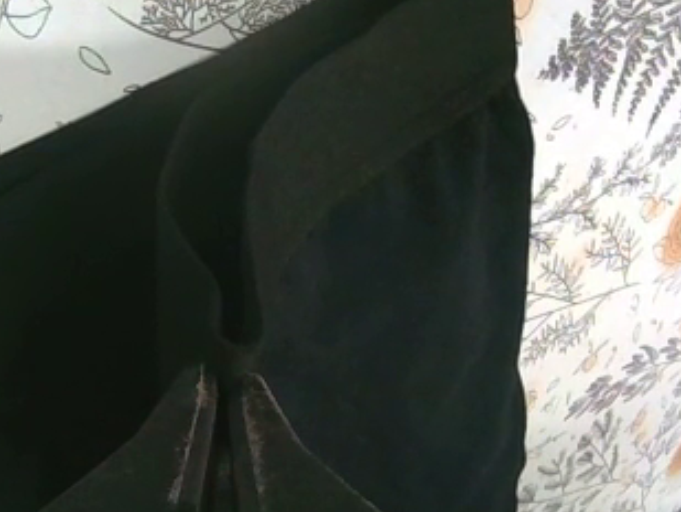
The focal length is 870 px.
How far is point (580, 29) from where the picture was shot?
28.2 cm

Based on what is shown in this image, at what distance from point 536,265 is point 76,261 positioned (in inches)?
7.72

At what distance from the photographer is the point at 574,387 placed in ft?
1.335

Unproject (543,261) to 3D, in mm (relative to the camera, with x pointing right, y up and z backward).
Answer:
(75, -2, -334)

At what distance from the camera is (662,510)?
59.9cm

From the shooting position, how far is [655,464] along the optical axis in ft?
1.772

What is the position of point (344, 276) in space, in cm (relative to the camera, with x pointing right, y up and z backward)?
(0.1, -0.6, -24.8)

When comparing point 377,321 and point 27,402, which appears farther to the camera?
point 377,321

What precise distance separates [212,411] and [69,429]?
0.303 ft

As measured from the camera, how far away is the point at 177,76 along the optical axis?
0.616 feet

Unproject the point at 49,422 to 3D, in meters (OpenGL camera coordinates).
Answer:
(-0.067, -0.039, -0.193)

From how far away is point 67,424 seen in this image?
0.196m

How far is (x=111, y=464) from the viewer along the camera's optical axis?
0.096 meters

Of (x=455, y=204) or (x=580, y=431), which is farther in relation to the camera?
(x=580, y=431)

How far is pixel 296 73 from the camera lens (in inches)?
7.93

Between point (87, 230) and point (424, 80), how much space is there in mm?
99

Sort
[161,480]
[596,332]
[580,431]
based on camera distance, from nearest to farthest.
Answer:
[161,480] < [596,332] < [580,431]

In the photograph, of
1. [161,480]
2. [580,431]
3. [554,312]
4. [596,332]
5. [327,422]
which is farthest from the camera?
[580,431]

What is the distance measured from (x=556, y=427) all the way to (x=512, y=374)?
8.9 cm

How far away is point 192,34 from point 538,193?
16.1 centimetres

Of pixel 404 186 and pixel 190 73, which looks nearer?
pixel 190 73

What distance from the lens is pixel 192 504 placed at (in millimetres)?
86

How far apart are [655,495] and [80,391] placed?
47.2cm
